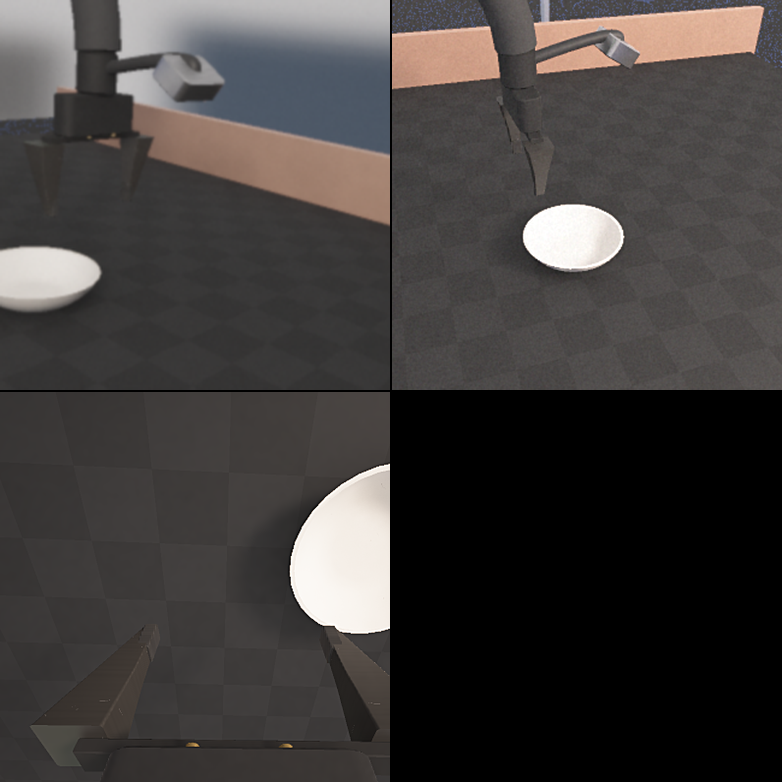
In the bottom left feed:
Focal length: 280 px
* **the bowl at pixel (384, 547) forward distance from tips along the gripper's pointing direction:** 66 millimeters
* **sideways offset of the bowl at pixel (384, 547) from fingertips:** right: 107 millimeters
